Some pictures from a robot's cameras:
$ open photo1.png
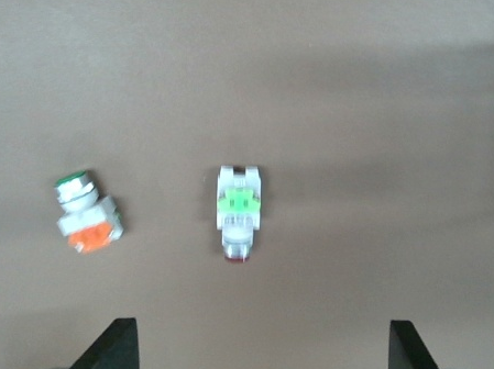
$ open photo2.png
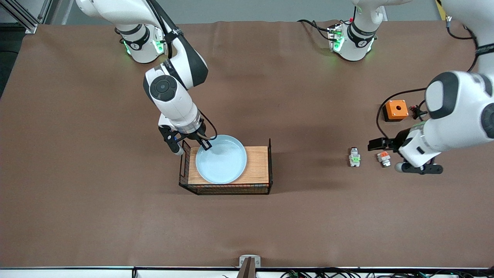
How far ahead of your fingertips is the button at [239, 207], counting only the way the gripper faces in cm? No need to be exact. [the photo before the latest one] 20
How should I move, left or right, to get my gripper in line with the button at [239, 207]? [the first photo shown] left
